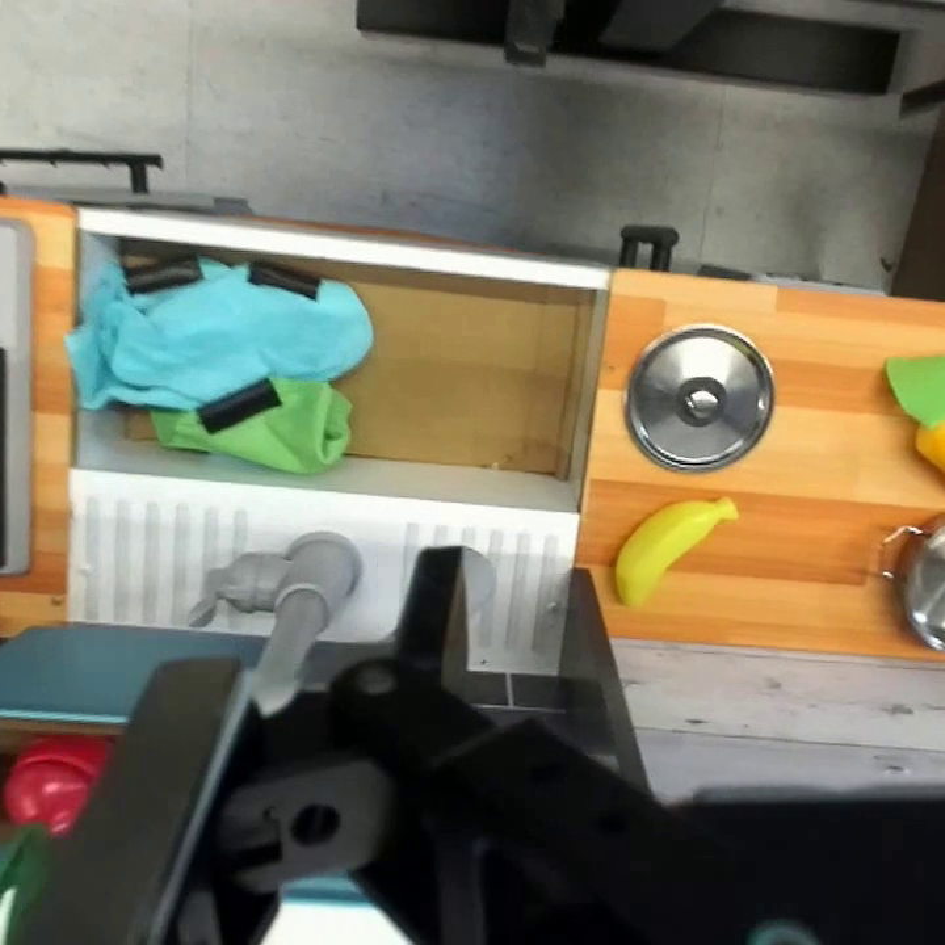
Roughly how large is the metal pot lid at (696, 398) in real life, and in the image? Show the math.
True size ≈ 9.6 cm
Opposite edges: (626, 398), (773, 398)
Size in the image = 773 - 626 = 147 px
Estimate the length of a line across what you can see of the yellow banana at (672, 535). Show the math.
True size ≈ 8.3 cm
Opposite edges: (616, 587), (709, 502)
Size in the image = √((709 - 616)² + (587 - 502)²) = 126 px
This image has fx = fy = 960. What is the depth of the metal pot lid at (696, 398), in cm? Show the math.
Depth = focal length × true size / size in the image = 960 × 9.6 / 147 = 62.7 cm
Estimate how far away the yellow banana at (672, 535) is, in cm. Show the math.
Depth = focal length × true size / size in the image = 960 × 8.3 / 126 = 63.2 cm
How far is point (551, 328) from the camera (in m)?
0.694
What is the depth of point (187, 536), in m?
0.617
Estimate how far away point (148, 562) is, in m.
0.619
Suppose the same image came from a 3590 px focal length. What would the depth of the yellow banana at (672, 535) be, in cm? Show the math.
Depth = focal length × true size / size in the image = 3590 × 8.3 / 126 = 236.5 cm
